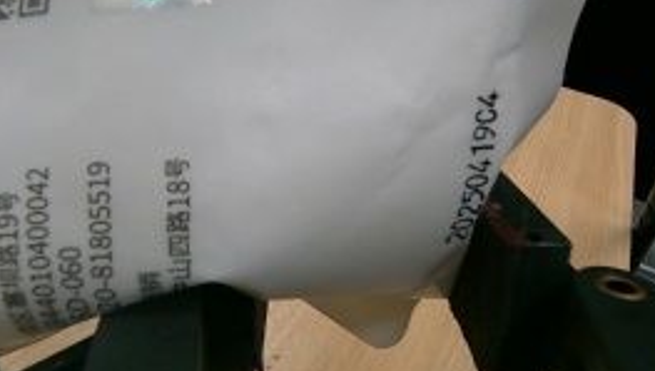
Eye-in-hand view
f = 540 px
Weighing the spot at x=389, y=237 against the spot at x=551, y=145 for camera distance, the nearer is the spot at x=389, y=237.
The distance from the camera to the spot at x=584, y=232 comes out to twenty-eight centimetres.
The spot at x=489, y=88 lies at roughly six centimetres from the camera.
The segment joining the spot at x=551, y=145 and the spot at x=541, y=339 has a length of twenty-nine centimetres.
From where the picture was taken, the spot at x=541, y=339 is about seven centimetres away.
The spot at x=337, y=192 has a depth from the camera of six centimetres.
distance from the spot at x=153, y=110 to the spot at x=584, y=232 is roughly twenty-seven centimetres
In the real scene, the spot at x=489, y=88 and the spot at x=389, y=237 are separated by two centimetres, point to point.
